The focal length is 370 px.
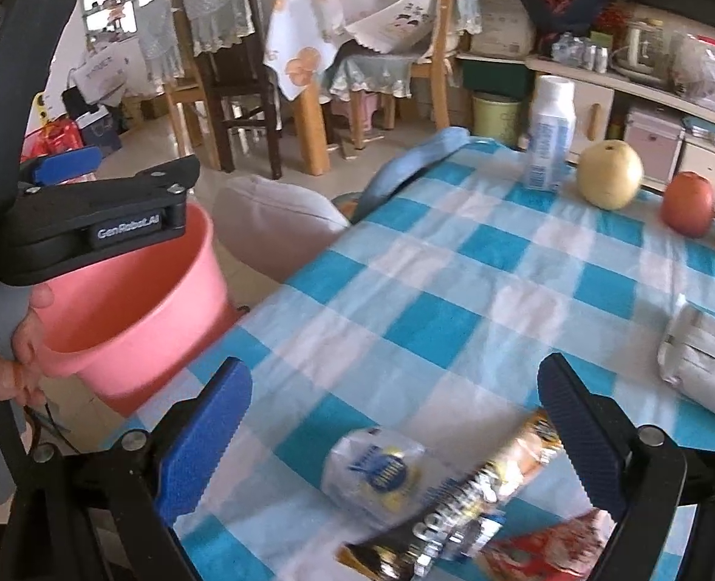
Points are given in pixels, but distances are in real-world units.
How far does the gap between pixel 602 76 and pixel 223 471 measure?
4.704 ft

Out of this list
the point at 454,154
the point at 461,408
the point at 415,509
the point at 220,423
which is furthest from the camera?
the point at 454,154

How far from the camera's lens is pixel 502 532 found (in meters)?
0.162

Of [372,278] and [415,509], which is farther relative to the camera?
[372,278]

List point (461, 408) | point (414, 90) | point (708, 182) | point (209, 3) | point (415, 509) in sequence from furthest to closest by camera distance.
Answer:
1. point (414, 90)
2. point (209, 3)
3. point (708, 182)
4. point (461, 408)
5. point (415, 509)

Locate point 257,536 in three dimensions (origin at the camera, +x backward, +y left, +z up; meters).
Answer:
(-0.176, 0.061, -0.142)

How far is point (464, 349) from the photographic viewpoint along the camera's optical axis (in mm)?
257

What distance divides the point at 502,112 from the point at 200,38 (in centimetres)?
126.0

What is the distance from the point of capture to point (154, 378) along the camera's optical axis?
275 millimetres

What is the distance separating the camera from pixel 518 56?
45.79 inches

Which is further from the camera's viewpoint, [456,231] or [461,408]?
[456,231]

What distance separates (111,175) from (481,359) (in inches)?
105.06

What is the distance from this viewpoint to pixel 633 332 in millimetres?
237

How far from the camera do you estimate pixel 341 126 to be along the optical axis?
1.769m

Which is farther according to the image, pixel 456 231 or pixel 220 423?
pixel 456 231

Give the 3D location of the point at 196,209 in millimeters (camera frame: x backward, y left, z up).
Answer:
(-341, 161, 76)

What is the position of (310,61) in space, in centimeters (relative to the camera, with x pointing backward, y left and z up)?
(-115.2, 18.7, 80.6)

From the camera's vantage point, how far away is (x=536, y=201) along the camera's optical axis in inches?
15.08

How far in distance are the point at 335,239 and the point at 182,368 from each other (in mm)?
201

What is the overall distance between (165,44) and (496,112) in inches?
58.04

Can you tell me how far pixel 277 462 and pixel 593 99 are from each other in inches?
55.79

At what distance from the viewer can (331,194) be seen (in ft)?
4.489

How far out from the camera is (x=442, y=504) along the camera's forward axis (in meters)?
0.145
